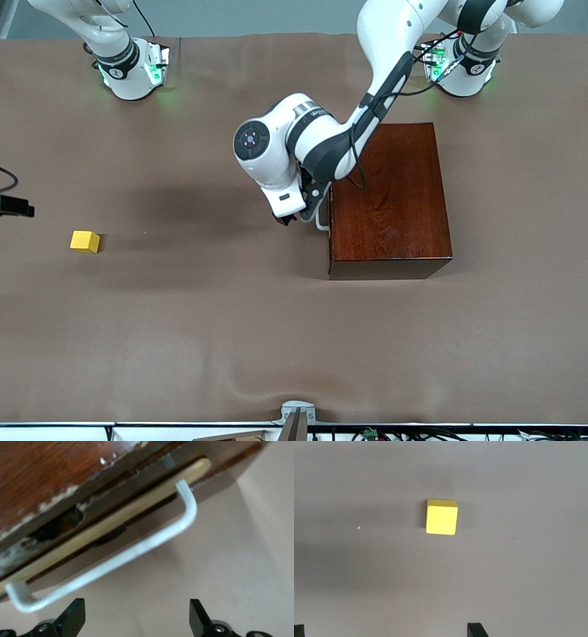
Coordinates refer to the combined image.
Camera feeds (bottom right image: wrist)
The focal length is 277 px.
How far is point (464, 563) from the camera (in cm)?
54.4
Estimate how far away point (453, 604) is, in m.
0.58
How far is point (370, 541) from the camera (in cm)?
54.2
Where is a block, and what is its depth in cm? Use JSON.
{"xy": [442, 516], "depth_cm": 46.9}
